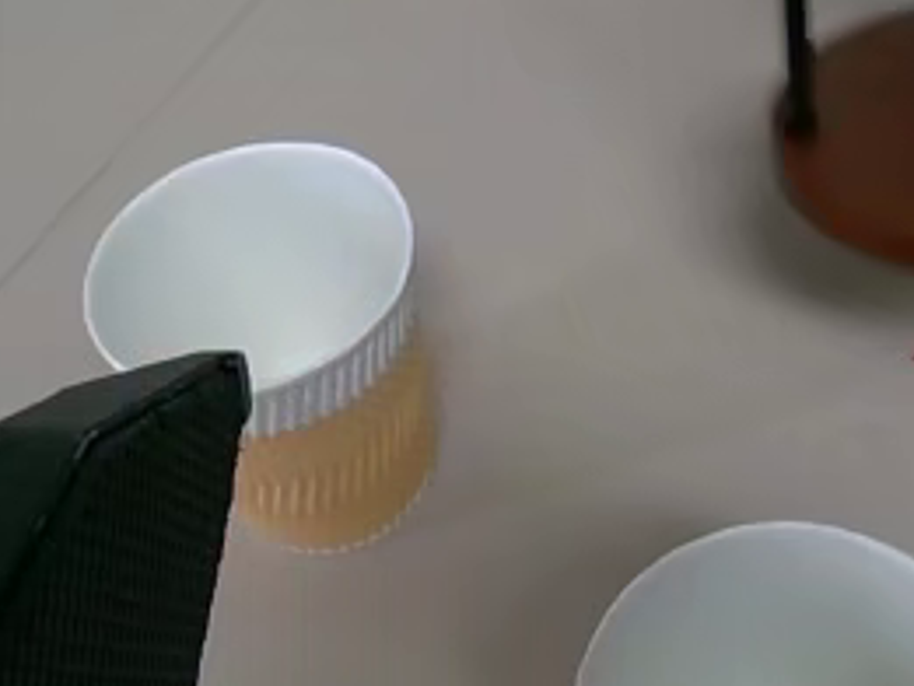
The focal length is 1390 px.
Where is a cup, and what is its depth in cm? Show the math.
Pixel: (267, 253)
Edges: (167, 176), (426, 475)
Apparent size = sqrt((426 - 167)^2 + (475 - 176)^2) = 396 px
Actual size: about 9.6 cm
Distance from the camera = focal length * actual size / apparent size = 1390 * 9.6 / 396 = 33.7 cm
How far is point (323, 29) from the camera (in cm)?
46.7
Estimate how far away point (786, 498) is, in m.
0.338
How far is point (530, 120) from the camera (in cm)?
42.7
